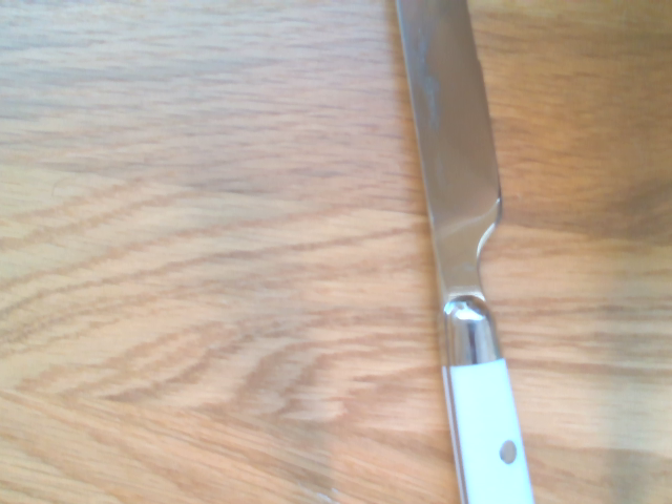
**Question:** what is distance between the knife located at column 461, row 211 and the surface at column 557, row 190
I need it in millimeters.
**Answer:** Somewhere around 23 mm.

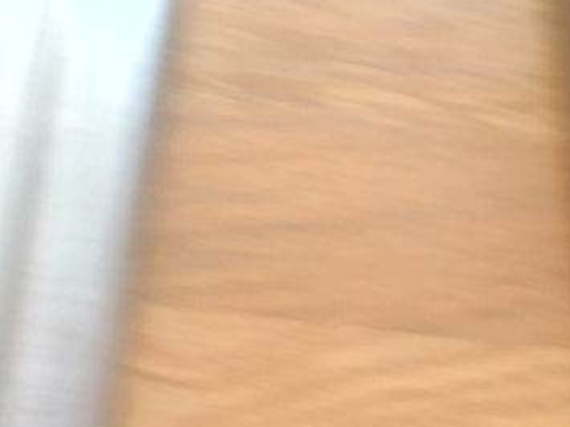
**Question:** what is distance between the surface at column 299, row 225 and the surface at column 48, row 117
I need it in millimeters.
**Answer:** Somewhere around 65 mm.

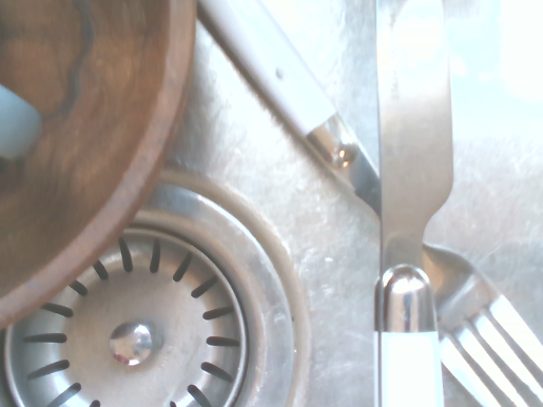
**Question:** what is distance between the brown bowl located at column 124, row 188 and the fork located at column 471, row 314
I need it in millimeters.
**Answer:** Somewhere around 108 mm.

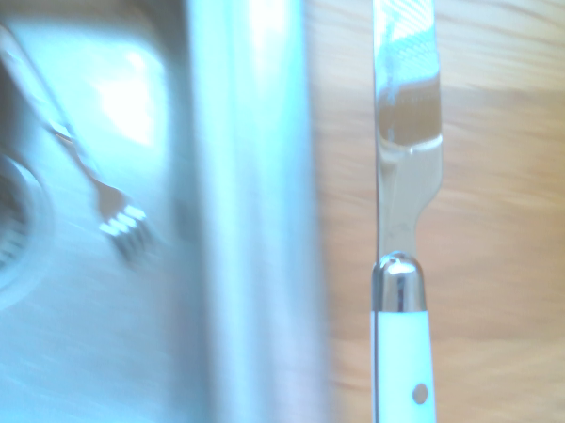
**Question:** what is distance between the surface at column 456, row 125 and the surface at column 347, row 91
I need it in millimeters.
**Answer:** Somewhere around 46 mm.

